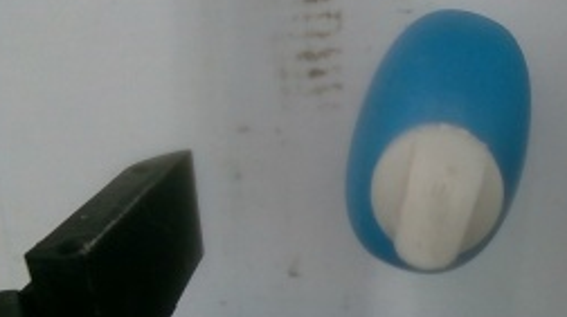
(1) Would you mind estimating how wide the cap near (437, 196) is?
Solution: About 32 millimetres.
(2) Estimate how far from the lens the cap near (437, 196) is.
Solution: About 112 millimetres.
